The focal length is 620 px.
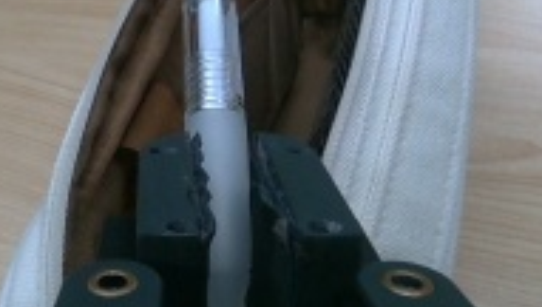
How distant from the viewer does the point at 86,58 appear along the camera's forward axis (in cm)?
30.3

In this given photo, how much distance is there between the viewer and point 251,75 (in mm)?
229

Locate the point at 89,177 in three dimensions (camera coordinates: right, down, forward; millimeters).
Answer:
(-42, 6, 138)

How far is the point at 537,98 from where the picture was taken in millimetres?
267

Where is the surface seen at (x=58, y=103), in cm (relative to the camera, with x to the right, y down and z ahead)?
(-10.4, -2.4, 28.7)

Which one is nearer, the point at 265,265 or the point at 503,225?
the point at 265,265

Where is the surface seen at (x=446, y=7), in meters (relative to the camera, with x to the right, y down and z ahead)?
(0.040, -0.034, 0.152)

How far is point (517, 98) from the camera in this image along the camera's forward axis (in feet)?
0.878

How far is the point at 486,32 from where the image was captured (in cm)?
29.1

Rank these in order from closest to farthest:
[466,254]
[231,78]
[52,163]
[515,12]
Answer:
[231,78], [466,254], [52,163], [515,12]

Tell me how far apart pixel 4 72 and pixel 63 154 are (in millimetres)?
199

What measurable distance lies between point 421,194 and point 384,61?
3.2 cm

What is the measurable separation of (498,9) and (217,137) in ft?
0.763

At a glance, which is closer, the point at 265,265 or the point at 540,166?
the point at 265,265

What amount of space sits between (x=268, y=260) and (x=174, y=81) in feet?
0.304

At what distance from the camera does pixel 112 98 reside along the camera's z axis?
0.148 metres

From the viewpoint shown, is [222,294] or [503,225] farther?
[503,225]

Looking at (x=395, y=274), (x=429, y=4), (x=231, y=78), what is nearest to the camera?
(x=395, y=274)

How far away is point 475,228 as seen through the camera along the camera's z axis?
23.5 cm

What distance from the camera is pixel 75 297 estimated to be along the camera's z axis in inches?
2.60

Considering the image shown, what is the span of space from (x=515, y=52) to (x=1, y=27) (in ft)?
0.847

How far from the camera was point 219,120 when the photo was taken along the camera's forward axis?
10.5 centimetres

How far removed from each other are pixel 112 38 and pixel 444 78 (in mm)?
79
